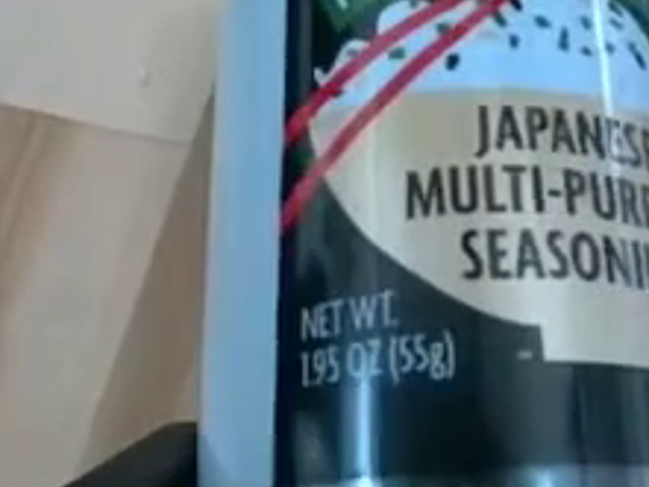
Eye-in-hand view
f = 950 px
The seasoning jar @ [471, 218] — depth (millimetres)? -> 84 millimetres
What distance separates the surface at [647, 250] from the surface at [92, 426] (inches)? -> 3.3 inches
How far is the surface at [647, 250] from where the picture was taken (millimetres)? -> 85 millimetres
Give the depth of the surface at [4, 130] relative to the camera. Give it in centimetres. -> 15.7 centimetres
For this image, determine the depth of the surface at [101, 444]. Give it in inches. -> 5.3 inches
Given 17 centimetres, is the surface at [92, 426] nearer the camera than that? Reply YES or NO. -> YES
